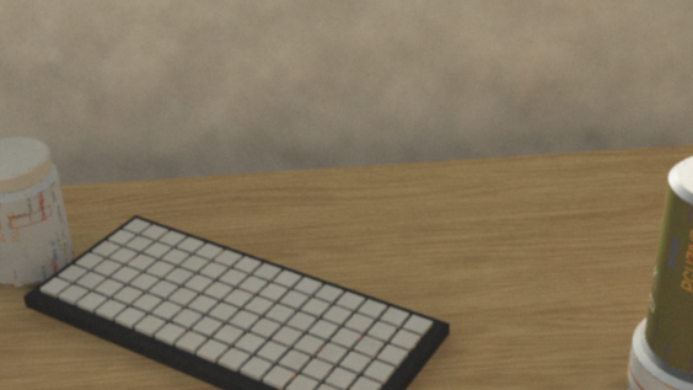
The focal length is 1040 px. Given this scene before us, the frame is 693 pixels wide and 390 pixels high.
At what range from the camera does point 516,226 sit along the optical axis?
0.890m

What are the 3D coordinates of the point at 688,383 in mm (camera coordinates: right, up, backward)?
(204, -112, -620)

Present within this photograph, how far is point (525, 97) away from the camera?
1025 millimetres

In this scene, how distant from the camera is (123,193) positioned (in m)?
0.952

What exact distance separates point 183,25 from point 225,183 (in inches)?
5.95

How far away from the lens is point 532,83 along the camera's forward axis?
1.017m

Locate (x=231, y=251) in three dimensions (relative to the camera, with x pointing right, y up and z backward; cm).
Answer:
(-9.3, -4.6, -84.6)

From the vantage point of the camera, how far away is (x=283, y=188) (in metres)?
0.952

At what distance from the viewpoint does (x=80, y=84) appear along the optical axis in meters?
0.978

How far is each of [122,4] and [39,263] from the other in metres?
0.258

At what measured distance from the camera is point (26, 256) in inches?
32.04

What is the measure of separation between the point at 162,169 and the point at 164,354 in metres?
0.326

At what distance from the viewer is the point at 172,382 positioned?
0.737 metres

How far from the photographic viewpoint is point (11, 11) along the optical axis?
93.4 centimetres

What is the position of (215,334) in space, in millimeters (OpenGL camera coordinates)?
(-95, -101, -758)
